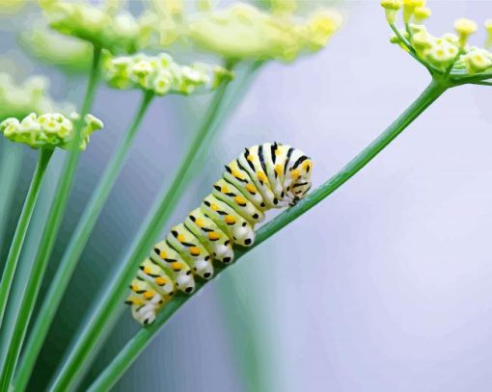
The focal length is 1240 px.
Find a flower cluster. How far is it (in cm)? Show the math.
Pixel: (161, 74)
Opposite edges: (102, 68), (230, 78)
Span in the image = √((230 - 102)² + (78 - 68)²) = 128 px
Real span ≈ 2.4 cm
Distance from the camera = focal length × real span / span in the image = 1240 × 2.4 / 128 = 23.2 cm
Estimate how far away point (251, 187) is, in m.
0.24
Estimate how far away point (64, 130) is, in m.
0.22
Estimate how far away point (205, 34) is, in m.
0.23
